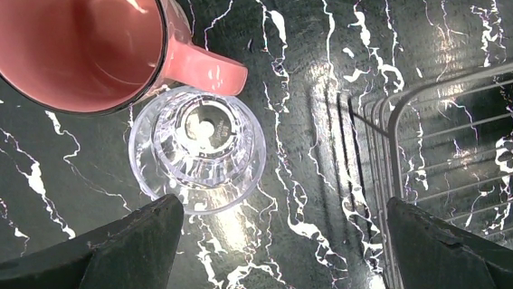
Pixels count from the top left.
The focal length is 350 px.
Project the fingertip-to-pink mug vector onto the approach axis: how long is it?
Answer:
0.160 metres
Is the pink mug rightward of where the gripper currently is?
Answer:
Nope
